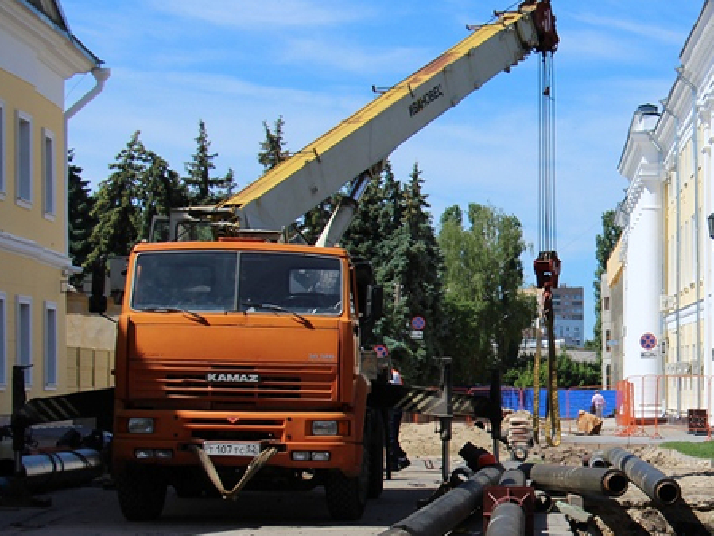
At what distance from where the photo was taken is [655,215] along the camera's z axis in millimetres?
66003

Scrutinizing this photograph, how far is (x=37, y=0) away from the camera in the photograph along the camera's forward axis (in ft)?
107

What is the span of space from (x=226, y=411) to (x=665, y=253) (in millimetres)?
50983

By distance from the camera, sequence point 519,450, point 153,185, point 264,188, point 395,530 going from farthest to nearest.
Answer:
1. point 153,185
2. point 519,450
3. point 264,188
4. point 395,530

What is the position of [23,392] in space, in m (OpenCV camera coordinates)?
(-3.51, 1.30, 16.26)

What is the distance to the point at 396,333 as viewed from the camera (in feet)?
210

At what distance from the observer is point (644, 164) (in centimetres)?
6654

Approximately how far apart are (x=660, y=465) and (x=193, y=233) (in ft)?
41.0

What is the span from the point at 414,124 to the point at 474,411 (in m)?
4.80

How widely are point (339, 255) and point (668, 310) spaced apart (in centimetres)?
4540

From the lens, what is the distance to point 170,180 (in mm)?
61145

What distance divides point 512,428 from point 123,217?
34844mm

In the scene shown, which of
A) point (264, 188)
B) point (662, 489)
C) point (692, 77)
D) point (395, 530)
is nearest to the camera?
point (395, 530)

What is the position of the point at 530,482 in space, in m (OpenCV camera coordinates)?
(1.93, 2.38, 17.16)

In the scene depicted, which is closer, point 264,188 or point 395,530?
point 395,530

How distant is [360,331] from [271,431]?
1666mm

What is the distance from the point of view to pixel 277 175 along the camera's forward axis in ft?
60.5

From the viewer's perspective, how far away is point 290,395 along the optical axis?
1438cm

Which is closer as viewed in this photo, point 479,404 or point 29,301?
point 479,404

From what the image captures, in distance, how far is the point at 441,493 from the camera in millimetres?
16196

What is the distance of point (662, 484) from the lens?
14.5 meters

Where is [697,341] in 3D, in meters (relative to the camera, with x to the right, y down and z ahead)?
(11.01, 2.37, 49.90)

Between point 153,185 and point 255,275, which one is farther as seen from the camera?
point 153,185
